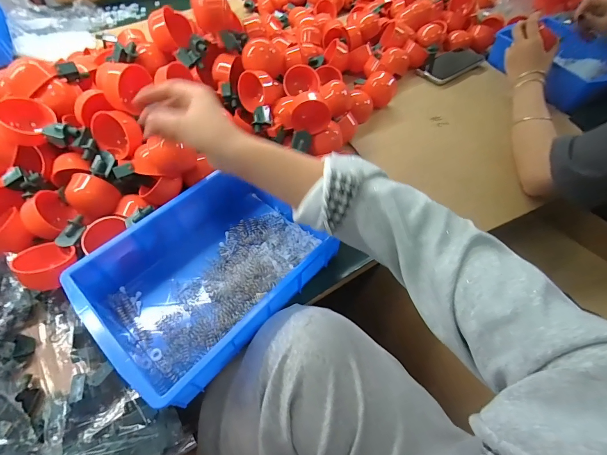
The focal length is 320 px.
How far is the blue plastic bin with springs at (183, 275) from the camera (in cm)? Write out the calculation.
Opposite edges: (115, 371), (289, 206)
Actual size ≈ 31.2 cm
Size in pixels = √((289 − 115)² + (371 − 206)²) = 240 px
Depth = focal length × actual size ÷ size in pixels = 320 × 31.2 ÷ 240 = 41.6 cm
